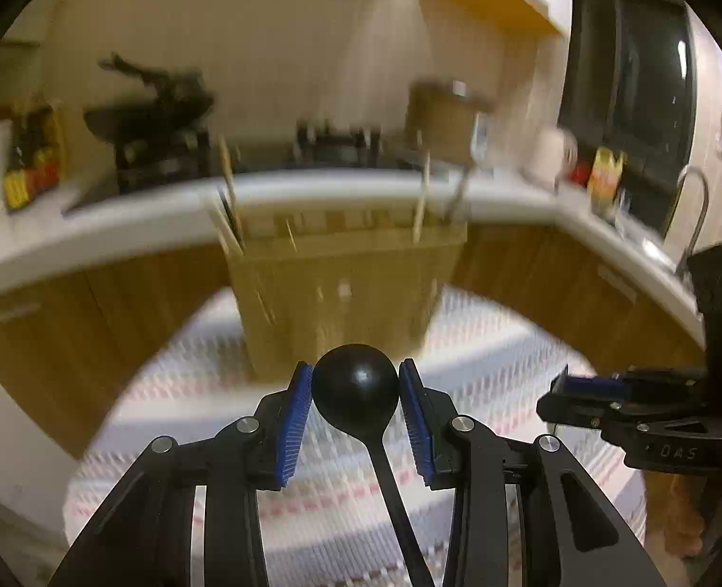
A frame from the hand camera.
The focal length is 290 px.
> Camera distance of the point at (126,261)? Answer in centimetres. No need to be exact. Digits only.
29
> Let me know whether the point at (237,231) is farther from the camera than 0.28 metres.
no
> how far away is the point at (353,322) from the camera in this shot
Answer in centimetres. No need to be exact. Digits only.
22
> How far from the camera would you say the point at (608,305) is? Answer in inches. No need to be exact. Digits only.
23
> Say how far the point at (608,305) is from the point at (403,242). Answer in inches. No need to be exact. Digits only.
29
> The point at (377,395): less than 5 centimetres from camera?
no
